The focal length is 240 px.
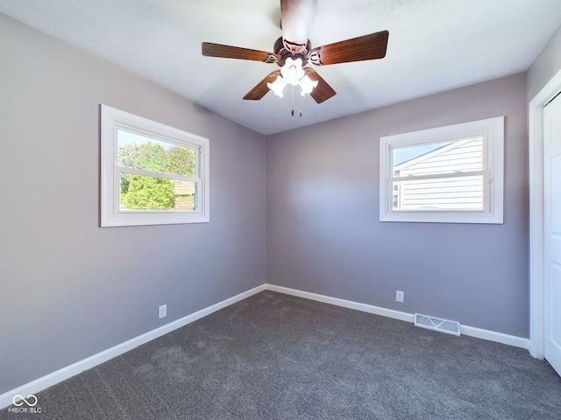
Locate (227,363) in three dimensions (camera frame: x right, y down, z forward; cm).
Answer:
(-43, 123, 193)

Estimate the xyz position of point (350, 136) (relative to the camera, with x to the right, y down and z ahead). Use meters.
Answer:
(0.89, -0.94, 3.06)

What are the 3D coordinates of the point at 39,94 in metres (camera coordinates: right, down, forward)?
(-1.67, -0.80, 1.67)

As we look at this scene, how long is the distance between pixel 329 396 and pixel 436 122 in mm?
2682

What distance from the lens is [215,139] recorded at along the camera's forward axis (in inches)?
117

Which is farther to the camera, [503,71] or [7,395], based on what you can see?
[503,71]

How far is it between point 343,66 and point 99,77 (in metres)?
2.01

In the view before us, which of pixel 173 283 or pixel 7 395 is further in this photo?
pixel 173 283

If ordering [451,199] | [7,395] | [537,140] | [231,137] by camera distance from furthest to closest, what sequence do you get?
1. [231,137]
2. [451,199]
3. [537,140]
4. [7,395]

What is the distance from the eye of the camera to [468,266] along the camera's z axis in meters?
2.37

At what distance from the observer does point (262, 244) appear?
12.4ft

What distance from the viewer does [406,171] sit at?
2.76 meters

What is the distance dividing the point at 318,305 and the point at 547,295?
2.10 meters

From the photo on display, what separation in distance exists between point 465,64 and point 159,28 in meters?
2.40

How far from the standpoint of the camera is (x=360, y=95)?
100 inches

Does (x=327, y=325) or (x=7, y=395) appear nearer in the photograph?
(x=7, y=395)

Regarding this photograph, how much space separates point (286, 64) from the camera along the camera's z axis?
153 centimetres

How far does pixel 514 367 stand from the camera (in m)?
1.88

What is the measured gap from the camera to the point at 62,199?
5.77 feet

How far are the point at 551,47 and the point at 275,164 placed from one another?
9.40ft

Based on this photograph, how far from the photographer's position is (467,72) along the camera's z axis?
2123 mm

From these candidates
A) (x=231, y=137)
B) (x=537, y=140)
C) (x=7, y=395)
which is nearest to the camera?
(x=7, y=395)

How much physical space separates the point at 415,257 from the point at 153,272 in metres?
2.72
